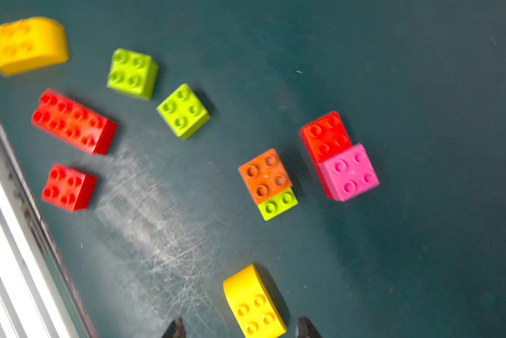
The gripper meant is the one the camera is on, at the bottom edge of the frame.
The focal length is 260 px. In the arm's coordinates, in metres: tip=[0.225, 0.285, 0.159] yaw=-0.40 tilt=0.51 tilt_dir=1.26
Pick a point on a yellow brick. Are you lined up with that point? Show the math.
Yellow brick: pixel (249, 301)
Where the gripper would land: (240, 253)
Gap right in the picture ≈ 0.008 m
Gap up in the picture ≈ -0.035 m
Picture right, in the arm's axes = (cos(yaw), sin(yaw)) = (cos(-0.40), sin(-0.40)) = (0.921, -0.389)
Picture up, in the arm's axes = (-sin(yaw), cos(yaw)) = (0.389, 0.921)
Move = gap right * picture right + gap up * picture up = 0.008 * (0.921, -0.389) + (-0.035) * (0.389, 0.921) = (-0.006, -0.035) m
Target = tip + move = (0.225, 0.285) + (-0.006, -0.035) = (0.219, 0.250) m
Distance to move = sqrt((-0.006)^2 + (-0.035)^2) = 0.036 m
Lined up (within 0.02 m)? 0.036 >= 0.02, so no
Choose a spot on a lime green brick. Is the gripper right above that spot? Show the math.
Lime green brick: pixel (132, 76)
Where the gripper would land: (240, 253)
Gap right in the picture ≈ -0.097 m
Gap up in the picture ≈ 0.150 m
Picture right, in the arm's axes = (cos(yaw), sin(yaw)) = (cos(-0.40), sin(-0.40)) = (0.921, -0.389)
Picture up, in the arm's axes = (-sin(yaw), cos(yaw)) = (0.389, 0.921)
Move = gap right * picture right + gap up * picture up = -0.097 * (0.921, -0.389) + 0.150 * (0.389, 0.921) = (-0.031, 0.176) m
Target = tip + move = (0.225, 0.285) + (-0.031, 0.176) = (0.194, 0.461) m
Distance to move = sqrt((-0.031)^2 + 0.176^2) = 0.179 m
Lined up (within 0.02 m)? 0.179 >= 0.02, so no
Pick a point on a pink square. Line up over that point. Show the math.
Pink square: pixel (348, 172)
Where the gripper would land: (240, 253)
Gap right in the picture ≈ 0.085 m
Gap up in the picture ≈ 0.069 m
Picture right, in the arm's axes = (cos(yaw), sin(yaw)) = (cos(-0.40), sin(-0.40)) = (0.921, -0.389)
Picture up, in the arm's axes = (-sin(yaw), cos(yaw)) = (0.389, 0.921)
Move = gap right * picture right + gap up * picture up = 0.085 * (0.921, -0.389) + 0.069 * (0.389, 0.921) = (0.105, 0.030) m
Target = tip + move = (0.225, 0.285) + (0.105, 0.030) = (0.330, 0.315) m
Distance to move = sqrt(0.105^2 + 0.030^2) = 0.109 m
Lined up to begin with (within 0.02 m)? 0.109 >= 0.02, so no
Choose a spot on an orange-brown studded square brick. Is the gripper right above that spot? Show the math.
Orange-brown studded square brick: pixel (264, 175)
Where the gripper would land: (240, 253)
Gap right in the picture ≈ 0.021 m
Gap up in the picture ≈ 0.066 m
Picture right, in the arm's axes = (cos(yaw), sin(yaw)) = (cos(-0.40), sin(-0.40)) = (0.921, -0.389)
Picture up, in the arm's axes = (-sin(yaw), cos(yaw)) = (0.389, 0.921)
Move = gap right * picture right + gap up * picture up = 0.021 * (0.921, -0.389) + 0.066 * (0.389, 0.921) = (0.045, 0.053) m
Target = tip + move = (0.225, 0.285) + (0.045, 0.053) = (0.270, 0.338) m
Distance to move = sqrt(0.045^2 + 0.053^2) = 0.070 m
Lined up (within 0.02 m)? 0.070 >= 0.02, so no
